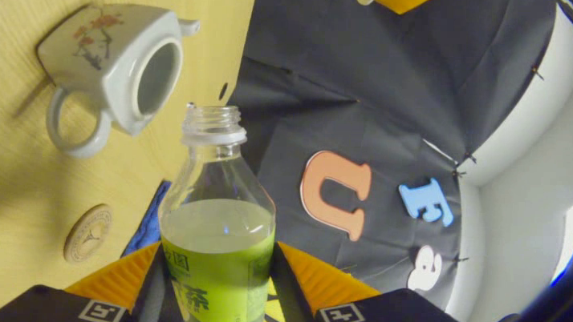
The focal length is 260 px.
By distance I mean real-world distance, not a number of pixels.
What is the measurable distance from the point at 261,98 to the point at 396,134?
78.3 centimetres

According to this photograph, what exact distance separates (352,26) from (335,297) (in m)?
1.003

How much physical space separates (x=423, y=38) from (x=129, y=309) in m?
1.256

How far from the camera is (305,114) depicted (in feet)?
3.384

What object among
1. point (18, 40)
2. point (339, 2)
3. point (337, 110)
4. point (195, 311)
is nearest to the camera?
point (18, 40)

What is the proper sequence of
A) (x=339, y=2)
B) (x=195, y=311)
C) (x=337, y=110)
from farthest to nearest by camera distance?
(x=337, y=110) > (x=339, y=2) > (x=195, y=311)

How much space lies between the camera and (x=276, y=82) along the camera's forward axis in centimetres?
103.0

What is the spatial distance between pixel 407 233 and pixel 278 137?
2.461 feet

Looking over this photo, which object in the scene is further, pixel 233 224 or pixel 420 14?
pixel 420 14

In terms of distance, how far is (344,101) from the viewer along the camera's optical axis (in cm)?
119.6

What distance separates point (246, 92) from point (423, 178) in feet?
3.433

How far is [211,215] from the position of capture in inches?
4.28

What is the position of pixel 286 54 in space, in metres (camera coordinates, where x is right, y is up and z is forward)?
(0.014, 0.451, 0.899)

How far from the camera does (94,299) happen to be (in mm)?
60

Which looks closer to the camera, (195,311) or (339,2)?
(195,311)

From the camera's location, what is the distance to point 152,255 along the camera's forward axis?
0.369 ft

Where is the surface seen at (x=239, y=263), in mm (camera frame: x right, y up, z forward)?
(-19, -54, 109)

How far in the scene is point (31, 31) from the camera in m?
0.062

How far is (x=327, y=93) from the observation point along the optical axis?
1.141m

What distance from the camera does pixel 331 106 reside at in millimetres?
1133

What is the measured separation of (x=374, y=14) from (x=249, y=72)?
603 mm

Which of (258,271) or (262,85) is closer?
(258,271)

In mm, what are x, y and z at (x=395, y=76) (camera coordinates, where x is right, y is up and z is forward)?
(459, 362, 927)
